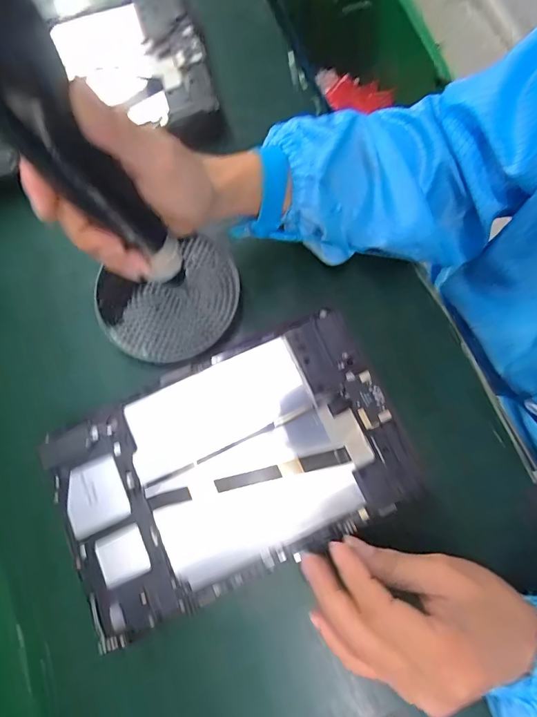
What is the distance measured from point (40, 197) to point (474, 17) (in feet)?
5.25

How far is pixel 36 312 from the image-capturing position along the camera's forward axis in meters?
0.36

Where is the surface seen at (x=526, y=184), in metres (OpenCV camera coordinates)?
(0.175, -0.118, 0.284)

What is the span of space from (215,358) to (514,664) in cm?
25.2

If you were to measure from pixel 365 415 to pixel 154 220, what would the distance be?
0.19m

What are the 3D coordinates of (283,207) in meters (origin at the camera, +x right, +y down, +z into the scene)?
(0.011, -0.109, 0.302)

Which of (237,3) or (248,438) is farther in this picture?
(237,3)

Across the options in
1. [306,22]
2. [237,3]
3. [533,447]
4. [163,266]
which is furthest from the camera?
[306,22]

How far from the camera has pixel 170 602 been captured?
276 mm

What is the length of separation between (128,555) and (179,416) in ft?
0.33

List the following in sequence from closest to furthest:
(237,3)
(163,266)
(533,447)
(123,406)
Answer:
(163,266)
(123,406)
(533,447)
(237,3)

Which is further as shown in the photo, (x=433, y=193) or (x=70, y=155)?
(x=433, y=193)

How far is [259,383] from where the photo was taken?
315 millimetres

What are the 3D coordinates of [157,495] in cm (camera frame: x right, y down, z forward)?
(-7.9, 9.7, 29.6)

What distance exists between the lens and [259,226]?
1.008 ft

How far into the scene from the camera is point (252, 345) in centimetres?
32.2

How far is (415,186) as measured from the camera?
1.054 feet

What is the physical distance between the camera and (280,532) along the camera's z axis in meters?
0.28

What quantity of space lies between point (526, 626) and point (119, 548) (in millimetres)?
249

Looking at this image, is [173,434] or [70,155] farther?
[173,434]

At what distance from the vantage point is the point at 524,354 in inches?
12.35

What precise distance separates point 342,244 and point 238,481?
19.9 cm

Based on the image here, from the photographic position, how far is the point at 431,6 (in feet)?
4.56
